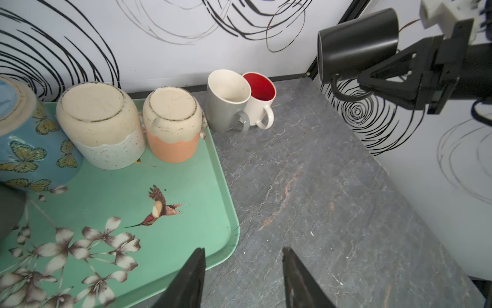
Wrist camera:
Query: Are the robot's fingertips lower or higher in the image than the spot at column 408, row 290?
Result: In the image, the robot's fingertips appear higher than the spot at column 408, row 290.
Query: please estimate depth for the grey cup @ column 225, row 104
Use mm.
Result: It's roughly 295 millimetres from the lens.
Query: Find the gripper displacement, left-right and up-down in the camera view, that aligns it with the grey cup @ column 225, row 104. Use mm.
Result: Jog 31 millimetres to the left and 28 millimetres up.
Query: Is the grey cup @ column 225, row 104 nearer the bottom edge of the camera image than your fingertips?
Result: No.
